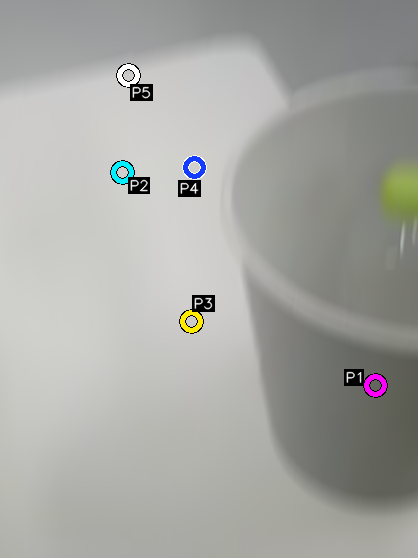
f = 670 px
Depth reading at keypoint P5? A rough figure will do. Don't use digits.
Eighty-nine centimetres
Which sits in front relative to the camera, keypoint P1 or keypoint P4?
Keypoint P1
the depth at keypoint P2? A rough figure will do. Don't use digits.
Seventy-six centimetres
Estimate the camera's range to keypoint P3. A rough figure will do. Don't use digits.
Sixty centimetres
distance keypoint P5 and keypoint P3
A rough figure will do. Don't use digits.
Forty-two centimetres
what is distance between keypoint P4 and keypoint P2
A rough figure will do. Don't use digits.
Eight centimetres
